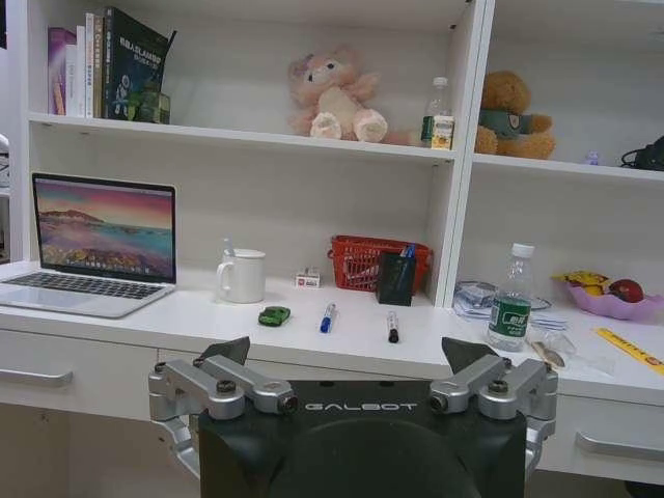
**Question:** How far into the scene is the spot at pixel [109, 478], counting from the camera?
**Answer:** Somewhere near 129.4 cm.

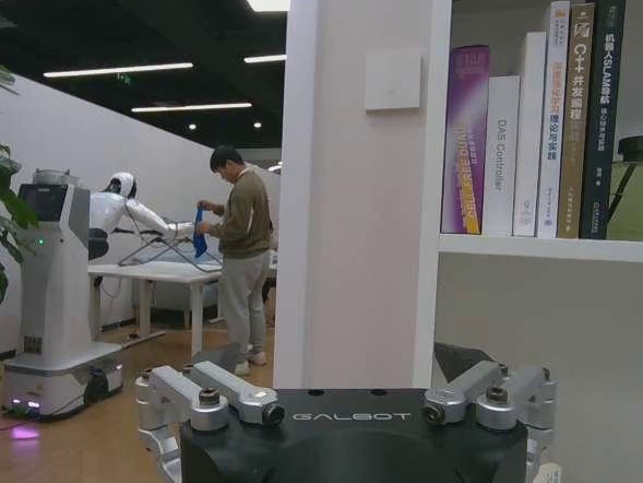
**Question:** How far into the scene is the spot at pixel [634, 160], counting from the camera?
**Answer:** Somewhere near 48.4 cm.

